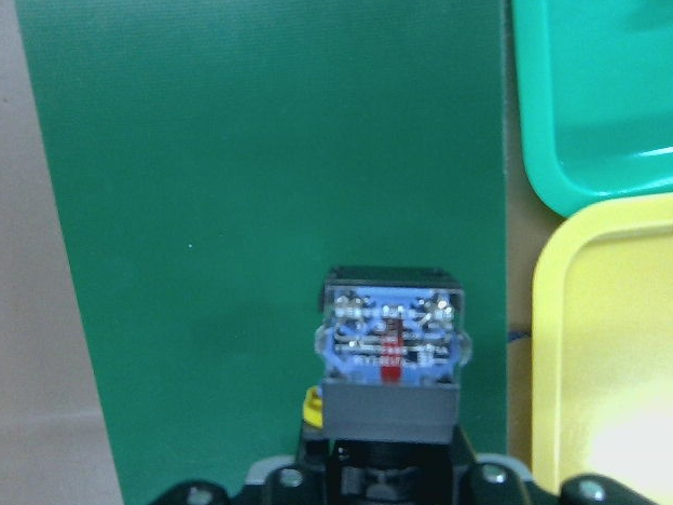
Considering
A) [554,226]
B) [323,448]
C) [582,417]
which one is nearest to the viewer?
[323,448]

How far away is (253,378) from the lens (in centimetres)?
18.3

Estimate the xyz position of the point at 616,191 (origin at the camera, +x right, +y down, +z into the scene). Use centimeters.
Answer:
(12.8, -2.8, 22.5)

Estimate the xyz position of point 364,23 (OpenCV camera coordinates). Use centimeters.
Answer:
(0.9, -7.3, 15.7)

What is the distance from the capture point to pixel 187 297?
0.17 metres

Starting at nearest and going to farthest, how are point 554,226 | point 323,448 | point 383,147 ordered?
point 323,448, point 383,147, point 554,226

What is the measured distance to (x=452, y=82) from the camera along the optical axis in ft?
0.54

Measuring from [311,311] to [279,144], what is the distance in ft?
0.20

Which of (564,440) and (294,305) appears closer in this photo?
(294,305)

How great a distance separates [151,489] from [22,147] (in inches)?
6.25

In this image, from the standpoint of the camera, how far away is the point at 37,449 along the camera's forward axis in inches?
10.22

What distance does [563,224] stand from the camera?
0.22 meters

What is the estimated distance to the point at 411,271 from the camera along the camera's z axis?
0.14m

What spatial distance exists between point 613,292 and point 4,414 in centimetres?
31.9

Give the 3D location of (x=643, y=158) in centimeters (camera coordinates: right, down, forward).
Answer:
(15.2, -4.7, 24.3)

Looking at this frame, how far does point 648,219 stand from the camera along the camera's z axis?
0.23 metres

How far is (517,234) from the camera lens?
0.808 feet

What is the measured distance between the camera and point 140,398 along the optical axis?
0.592 feet

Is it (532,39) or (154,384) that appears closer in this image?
(154,384)

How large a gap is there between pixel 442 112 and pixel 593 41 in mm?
119

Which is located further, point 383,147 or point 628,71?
point 628,71

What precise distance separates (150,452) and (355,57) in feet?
0.52
